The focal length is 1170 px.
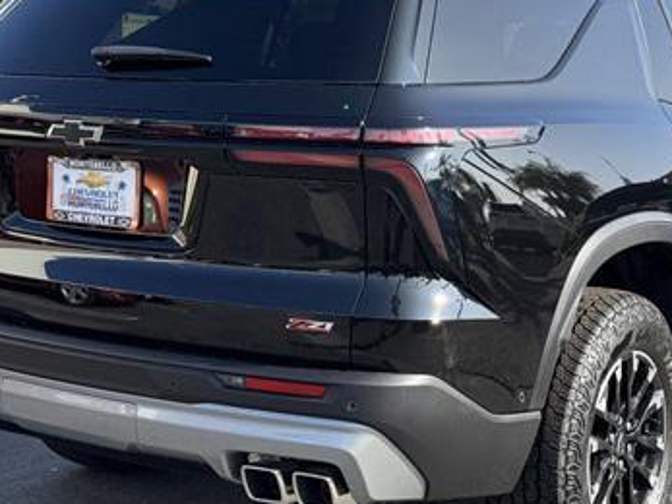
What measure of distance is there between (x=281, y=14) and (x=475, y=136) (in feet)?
2.00

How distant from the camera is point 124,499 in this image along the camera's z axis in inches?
167

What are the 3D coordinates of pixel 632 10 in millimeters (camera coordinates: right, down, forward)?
(938, -763, 3633)

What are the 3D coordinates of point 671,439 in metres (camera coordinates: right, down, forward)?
(1.03, 0.57, 3.57)

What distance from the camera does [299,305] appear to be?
276 cm

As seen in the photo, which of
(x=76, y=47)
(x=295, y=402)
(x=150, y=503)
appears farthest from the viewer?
(x=150, y=503)

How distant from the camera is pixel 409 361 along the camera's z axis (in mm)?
2722

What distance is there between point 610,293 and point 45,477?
2283 mm

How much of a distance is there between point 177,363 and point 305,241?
442 mm

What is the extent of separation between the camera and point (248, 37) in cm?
300

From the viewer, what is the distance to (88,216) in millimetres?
3078

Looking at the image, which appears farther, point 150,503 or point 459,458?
point 150,503

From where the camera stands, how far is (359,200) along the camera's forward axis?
2.72 metres

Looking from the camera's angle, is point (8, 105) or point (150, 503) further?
point (150, 503)

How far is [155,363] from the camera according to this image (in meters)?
2.90

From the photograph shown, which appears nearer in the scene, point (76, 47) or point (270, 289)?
point (270, 289)

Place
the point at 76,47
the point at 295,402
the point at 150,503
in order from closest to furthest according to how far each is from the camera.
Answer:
1. the point at 295,402
2. the point at 76,47
3. the point at 150,503

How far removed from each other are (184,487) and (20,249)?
1.46 meters

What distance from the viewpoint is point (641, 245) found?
11.2ft

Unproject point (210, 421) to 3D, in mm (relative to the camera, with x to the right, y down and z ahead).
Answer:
(-297, 401, 2805)

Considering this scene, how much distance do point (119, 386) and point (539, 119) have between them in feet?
4.19

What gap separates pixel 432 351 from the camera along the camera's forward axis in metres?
2.73

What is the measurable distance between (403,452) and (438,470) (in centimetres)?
13
